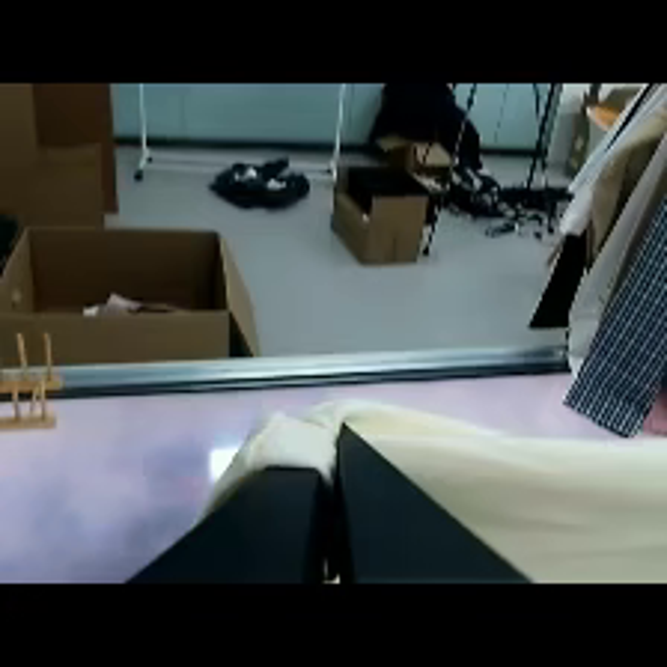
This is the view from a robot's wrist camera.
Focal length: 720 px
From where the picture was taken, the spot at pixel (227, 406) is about 1.14 m away.
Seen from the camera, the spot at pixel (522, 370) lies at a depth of 1.28 m.
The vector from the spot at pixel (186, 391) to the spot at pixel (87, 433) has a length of 0.17 m.
